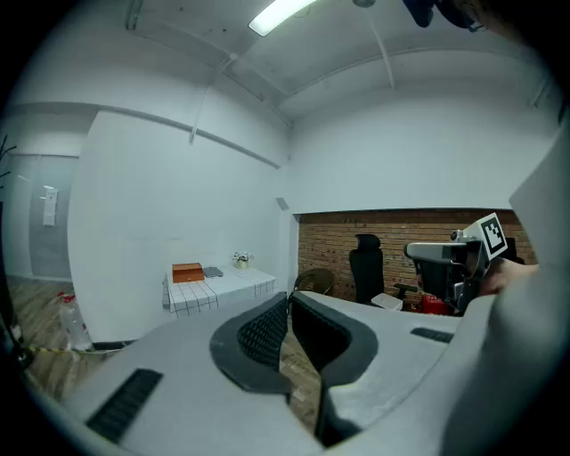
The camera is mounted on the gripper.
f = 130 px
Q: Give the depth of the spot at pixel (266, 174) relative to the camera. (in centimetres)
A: About 183.5 cm.
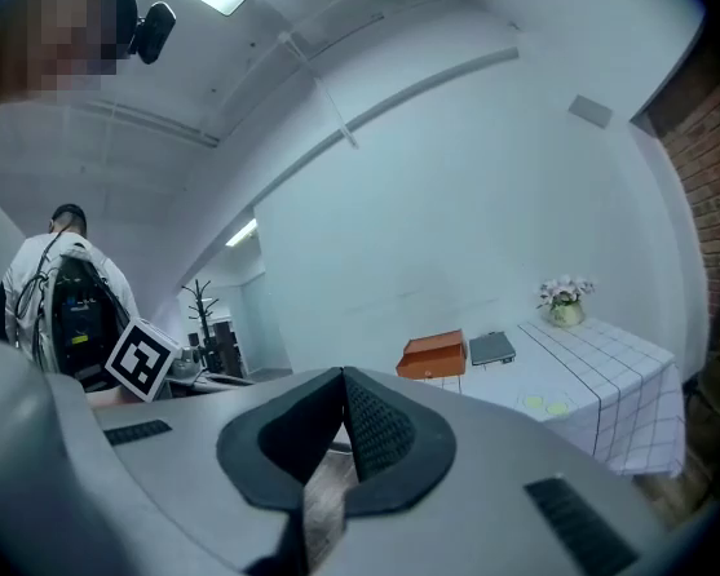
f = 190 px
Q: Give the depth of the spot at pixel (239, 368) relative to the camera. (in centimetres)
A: About 214.5 cm.
